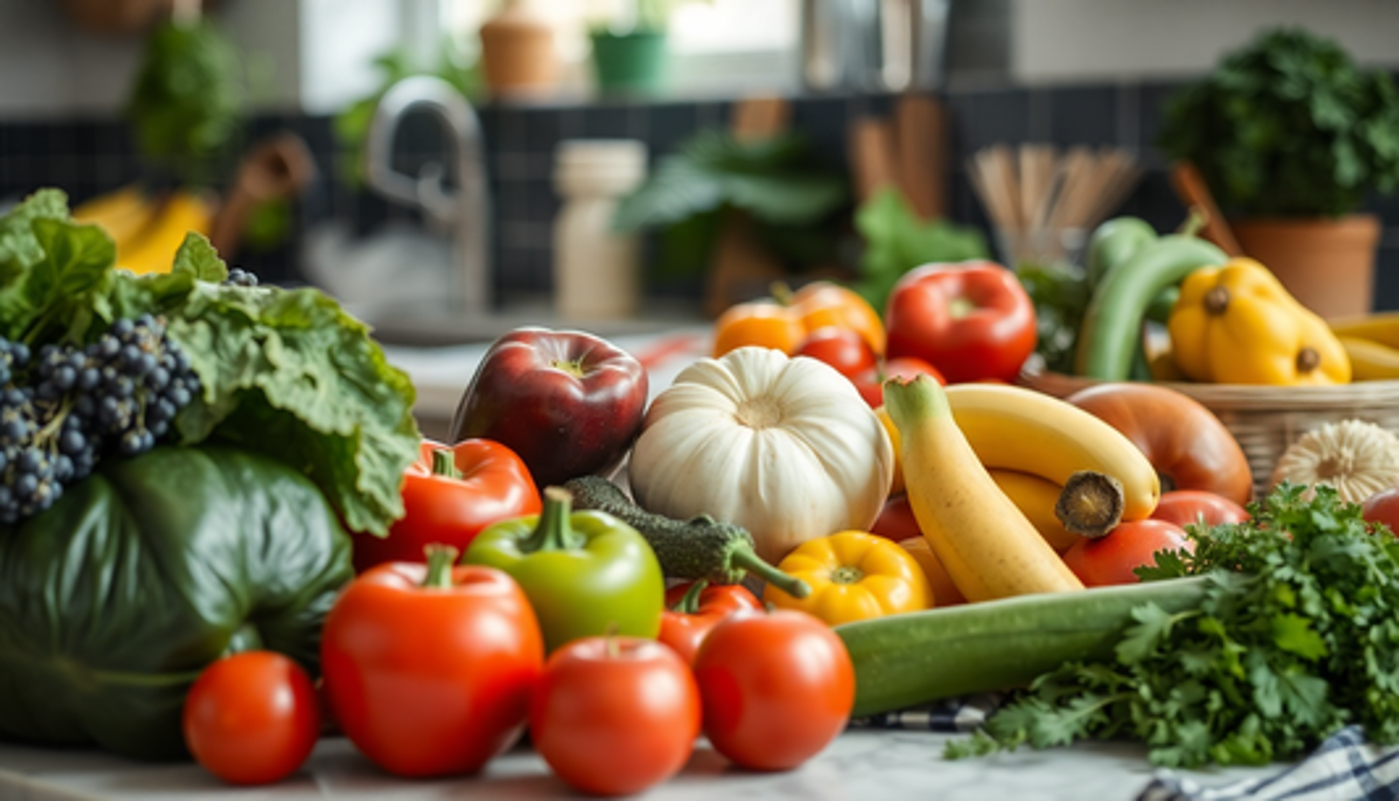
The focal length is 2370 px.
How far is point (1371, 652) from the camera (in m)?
0.95
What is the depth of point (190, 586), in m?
0.90
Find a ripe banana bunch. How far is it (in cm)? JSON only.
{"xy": [1048, 453], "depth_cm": 114.7}
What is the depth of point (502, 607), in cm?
90.4
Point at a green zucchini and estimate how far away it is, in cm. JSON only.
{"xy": [996, 642], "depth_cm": 98.1}
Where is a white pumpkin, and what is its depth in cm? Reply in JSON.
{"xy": [765, 450], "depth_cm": 110.1}
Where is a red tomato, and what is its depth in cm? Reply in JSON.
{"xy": [431, 665], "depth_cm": 89.1}
